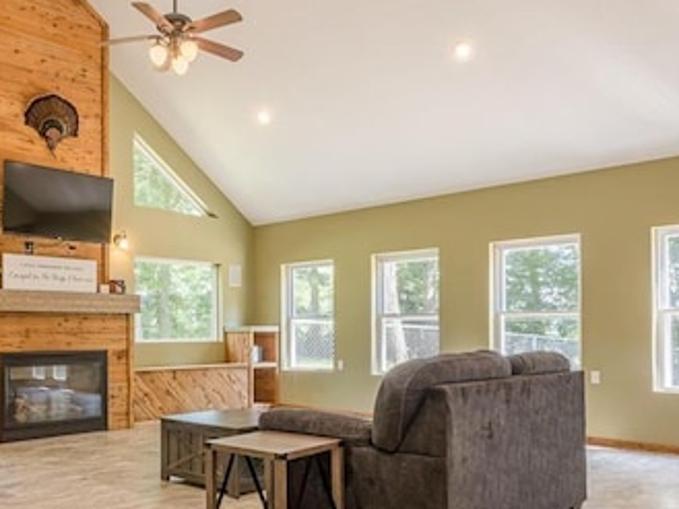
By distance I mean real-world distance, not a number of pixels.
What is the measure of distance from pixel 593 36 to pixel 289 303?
522 cm

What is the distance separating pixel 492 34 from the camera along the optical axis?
20.1 feet

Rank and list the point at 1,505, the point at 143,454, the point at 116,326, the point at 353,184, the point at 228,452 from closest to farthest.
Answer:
the point at 228,452 → the point at 1,505 → the point at 143,454 → the point at 116,326 → the point at 353,184

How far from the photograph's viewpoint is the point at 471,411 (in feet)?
10.6

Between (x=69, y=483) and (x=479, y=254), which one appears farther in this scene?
(x=479, y=254)

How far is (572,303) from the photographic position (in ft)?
24.5

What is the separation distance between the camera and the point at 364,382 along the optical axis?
8.82 metres

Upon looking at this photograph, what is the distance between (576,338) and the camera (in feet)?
24.3

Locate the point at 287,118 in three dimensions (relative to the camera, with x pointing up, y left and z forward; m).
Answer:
(1.51, 0.62, 7.90)

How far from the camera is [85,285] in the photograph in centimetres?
700

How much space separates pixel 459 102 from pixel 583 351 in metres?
2.76

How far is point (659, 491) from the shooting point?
506 cm

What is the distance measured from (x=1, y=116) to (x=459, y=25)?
4.36 metres

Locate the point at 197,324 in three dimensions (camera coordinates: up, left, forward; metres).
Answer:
(-0.96, 1.96, 9.22)

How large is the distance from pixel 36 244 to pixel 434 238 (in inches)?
177

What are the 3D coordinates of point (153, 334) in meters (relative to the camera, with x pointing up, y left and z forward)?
(-1.04, 2.42, 8.63)

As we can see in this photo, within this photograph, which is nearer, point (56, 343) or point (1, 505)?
point (1, 505)

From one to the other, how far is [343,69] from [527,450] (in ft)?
14.5

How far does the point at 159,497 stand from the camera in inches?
171

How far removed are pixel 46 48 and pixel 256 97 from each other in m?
2.30

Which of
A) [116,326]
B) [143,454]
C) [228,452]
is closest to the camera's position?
[228,452]

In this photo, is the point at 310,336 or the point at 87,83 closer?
the point at 87,83

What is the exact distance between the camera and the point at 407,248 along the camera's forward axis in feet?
28.2
